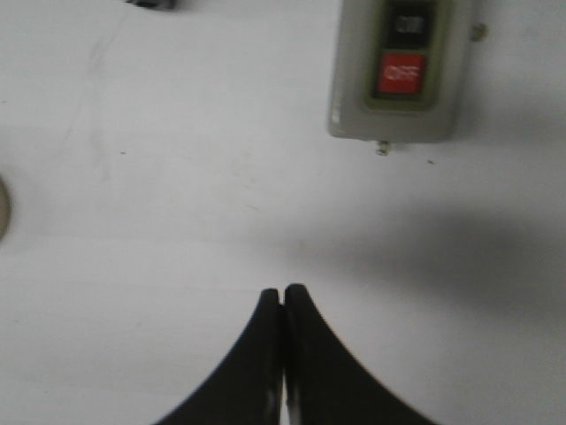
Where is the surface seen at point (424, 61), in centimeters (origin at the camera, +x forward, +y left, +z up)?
(20.2, -6.7, 6.5)

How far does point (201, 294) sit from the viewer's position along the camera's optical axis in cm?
28.1

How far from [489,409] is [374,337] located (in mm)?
86

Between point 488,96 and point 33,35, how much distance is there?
0.271 meters

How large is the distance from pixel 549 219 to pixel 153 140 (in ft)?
0.791

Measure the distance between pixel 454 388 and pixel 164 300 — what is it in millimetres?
192

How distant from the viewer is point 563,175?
25.4cm

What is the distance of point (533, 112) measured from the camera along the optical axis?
25.1cm

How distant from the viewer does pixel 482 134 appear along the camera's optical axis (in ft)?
0.835

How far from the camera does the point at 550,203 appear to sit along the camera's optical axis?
25.7 centimetres

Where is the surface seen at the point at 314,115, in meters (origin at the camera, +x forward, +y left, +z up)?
(0.259, -0.020, 0.052)

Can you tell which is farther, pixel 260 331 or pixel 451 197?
pixel 451 197

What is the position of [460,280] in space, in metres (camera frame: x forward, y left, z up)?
(0.268, -0.110, -0.048)

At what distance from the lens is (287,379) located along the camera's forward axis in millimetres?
94

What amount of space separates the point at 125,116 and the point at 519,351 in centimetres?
28.2

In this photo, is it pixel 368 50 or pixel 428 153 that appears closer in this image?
pixel 368 50

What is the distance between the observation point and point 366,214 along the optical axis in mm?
266

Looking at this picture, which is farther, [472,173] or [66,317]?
[66,317]

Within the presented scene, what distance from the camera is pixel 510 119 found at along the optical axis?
25.2 centimetres

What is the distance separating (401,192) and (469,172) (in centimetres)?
4.0

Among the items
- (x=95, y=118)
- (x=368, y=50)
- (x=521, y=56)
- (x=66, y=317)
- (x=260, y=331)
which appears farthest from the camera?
(x=66, y=317)

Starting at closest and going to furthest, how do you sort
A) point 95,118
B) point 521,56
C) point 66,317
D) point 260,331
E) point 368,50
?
point 260,331 < point 368,50 < point 521,56 < point 95,118 < point 66,317

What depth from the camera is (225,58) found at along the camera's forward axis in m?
0.258
